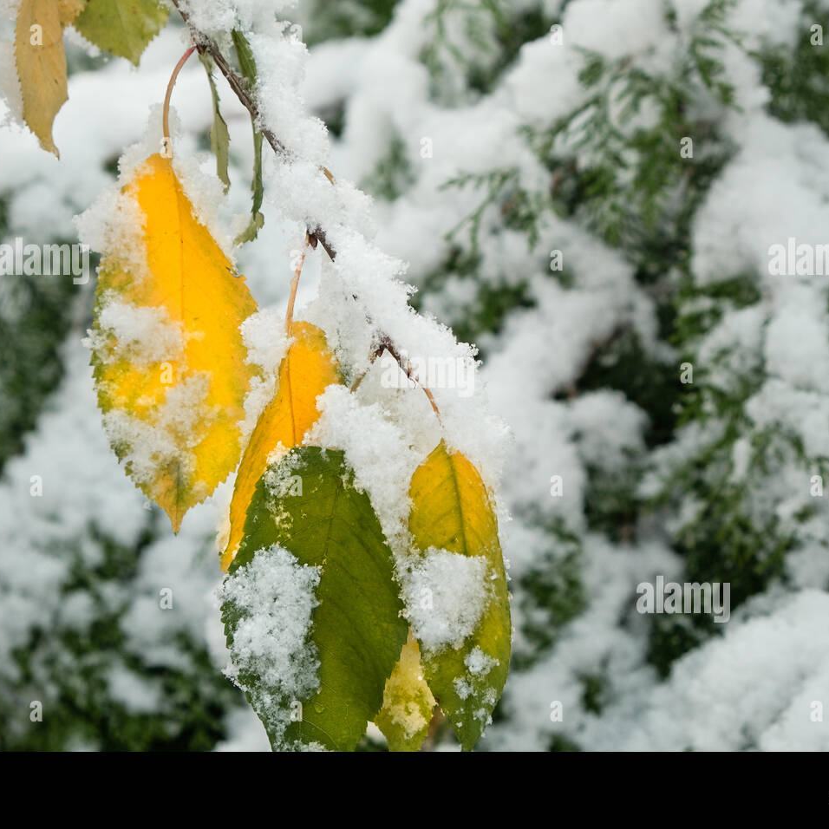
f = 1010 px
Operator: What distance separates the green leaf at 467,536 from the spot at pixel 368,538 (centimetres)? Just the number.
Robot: 1.9
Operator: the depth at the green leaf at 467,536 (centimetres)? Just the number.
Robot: 19.7
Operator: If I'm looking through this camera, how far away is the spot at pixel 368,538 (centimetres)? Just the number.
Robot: 19.6
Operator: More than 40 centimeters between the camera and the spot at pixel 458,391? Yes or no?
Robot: no
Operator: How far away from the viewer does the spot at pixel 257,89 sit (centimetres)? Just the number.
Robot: 21.9
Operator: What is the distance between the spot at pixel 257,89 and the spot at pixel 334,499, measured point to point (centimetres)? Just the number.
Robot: 9.2
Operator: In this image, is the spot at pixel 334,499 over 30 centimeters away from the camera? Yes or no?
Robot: no
